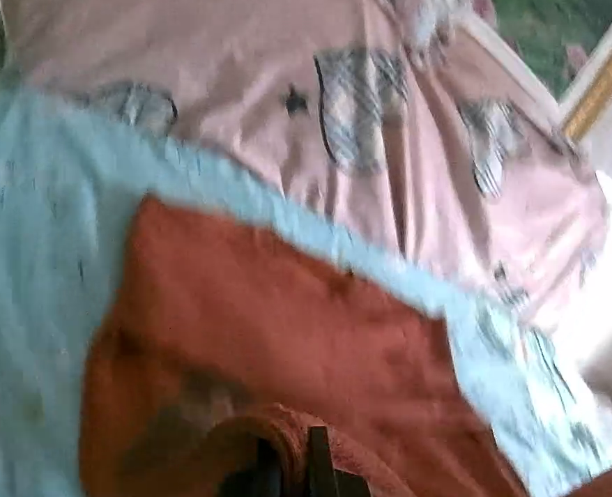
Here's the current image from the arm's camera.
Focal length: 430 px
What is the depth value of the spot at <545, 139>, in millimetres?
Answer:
892 millimetres
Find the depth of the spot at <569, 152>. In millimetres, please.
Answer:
929 millimetres
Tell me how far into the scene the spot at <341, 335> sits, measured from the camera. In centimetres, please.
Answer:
49.8 centimetres
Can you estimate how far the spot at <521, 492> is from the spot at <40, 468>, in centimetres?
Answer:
49.5 centimetres
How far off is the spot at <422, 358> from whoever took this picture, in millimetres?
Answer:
558 millimetres
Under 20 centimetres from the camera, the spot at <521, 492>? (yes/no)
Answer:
no
